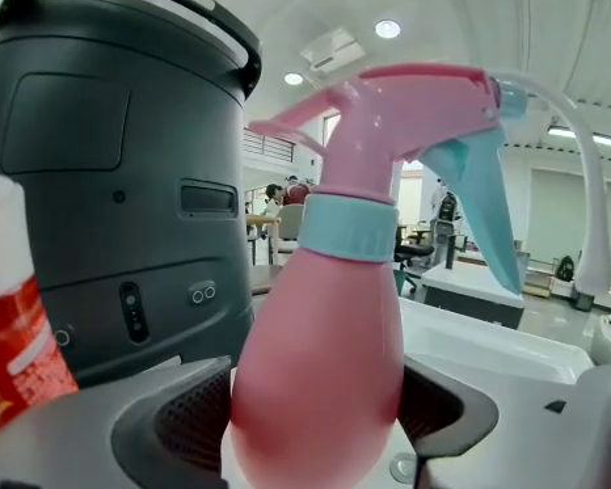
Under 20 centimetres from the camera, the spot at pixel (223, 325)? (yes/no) No.
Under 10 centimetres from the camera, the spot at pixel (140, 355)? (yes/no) No.
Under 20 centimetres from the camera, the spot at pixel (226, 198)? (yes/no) No.
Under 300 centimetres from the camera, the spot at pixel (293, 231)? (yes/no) Yes.
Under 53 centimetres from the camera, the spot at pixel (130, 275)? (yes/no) Yes.
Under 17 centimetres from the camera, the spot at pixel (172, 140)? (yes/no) No.
